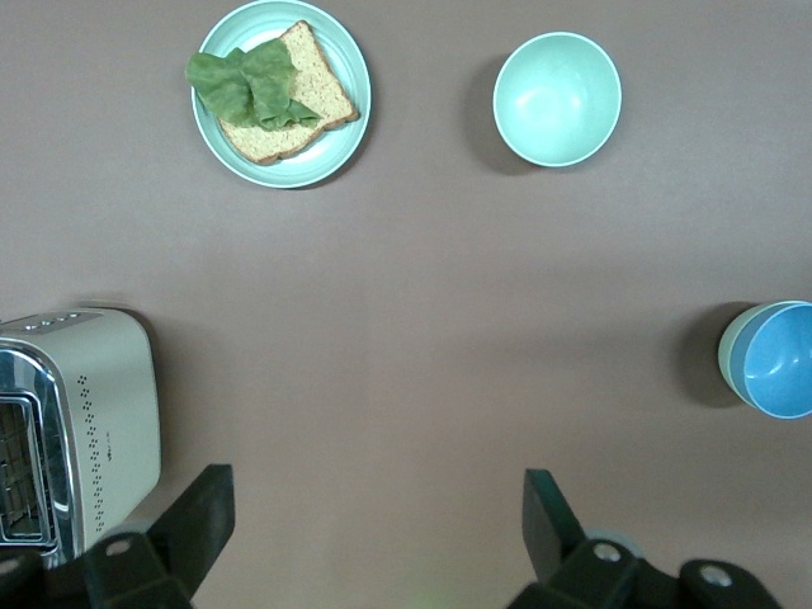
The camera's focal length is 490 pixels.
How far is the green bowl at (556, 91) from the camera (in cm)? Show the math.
Real size ≈ 13.6 cm
Opposite edges: (557, 32), (557, 165)
Apparent size = 165 - 32 = 133 px
Depth = focal length × real size / apparent size = 490 × 13.6 / 133 = 50.1 cm
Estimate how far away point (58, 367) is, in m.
0.45
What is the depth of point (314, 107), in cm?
54.3
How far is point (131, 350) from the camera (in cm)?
56.1
